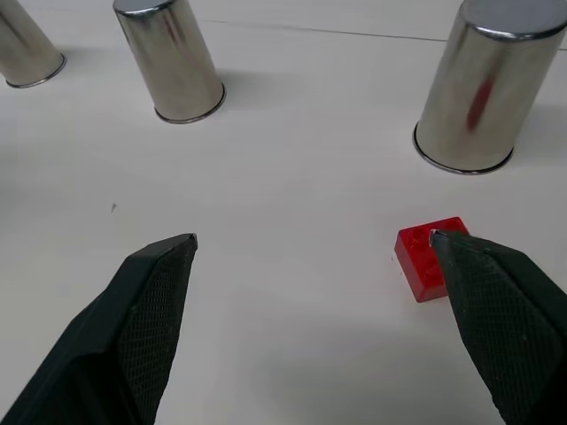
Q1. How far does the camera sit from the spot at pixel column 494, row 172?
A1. The distance between the lens and the spot at pixel column 494, row 172 is 8.2 in.

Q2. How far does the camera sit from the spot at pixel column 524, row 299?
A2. The distance between the lens and the spot at pixel column 524, row 299 is 2.5 in.

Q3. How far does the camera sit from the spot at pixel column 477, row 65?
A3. The distance between the lens and the spot at pixel column 477, row 65 is 6.6 in.

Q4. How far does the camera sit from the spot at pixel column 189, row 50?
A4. The distance between the lens and the spot at pixel column 189, row 50 is 9.3 in.

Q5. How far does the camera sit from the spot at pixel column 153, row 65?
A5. The distance between the lens and the spot at pixel column 153, row 65 is 9.4 in.

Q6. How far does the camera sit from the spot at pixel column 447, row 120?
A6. The distance between the lens and the spot at pixel column 447, row 120 is 7.7 in.

